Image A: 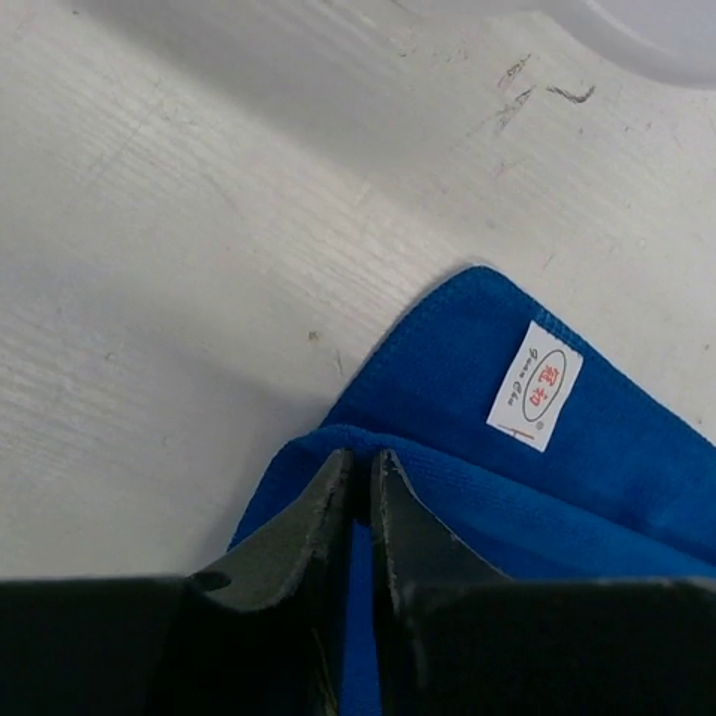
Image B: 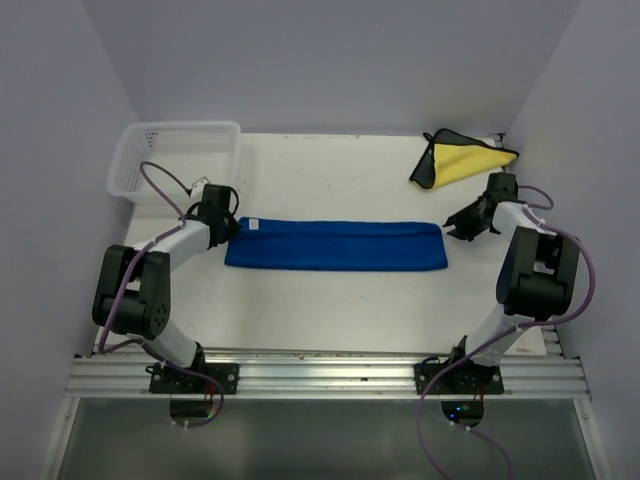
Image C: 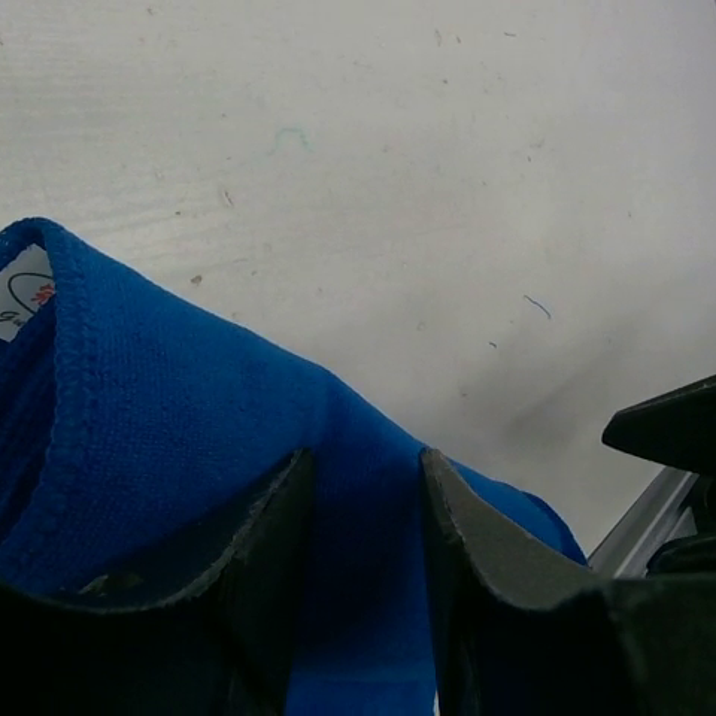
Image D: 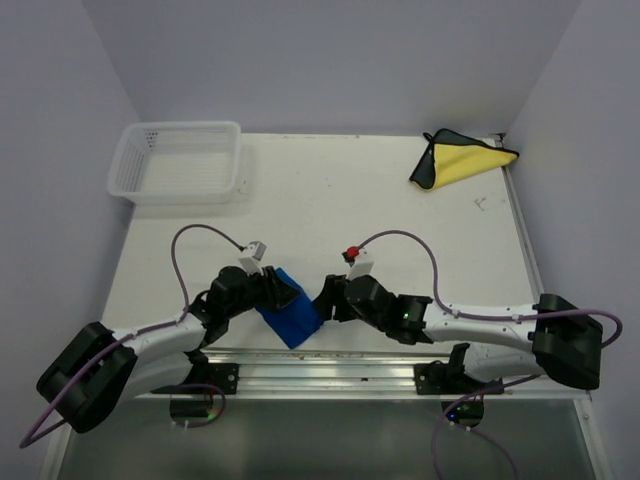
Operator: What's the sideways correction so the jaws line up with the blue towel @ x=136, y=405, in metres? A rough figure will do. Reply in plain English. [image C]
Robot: Around 0.04 m to the left.
